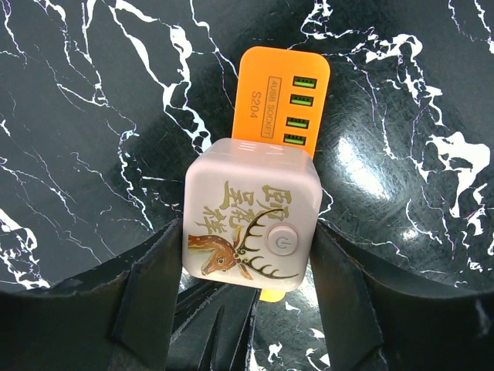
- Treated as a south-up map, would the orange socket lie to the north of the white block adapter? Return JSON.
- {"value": "no"}
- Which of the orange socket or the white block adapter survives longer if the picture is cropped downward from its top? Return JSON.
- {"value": "the white block adapter"}
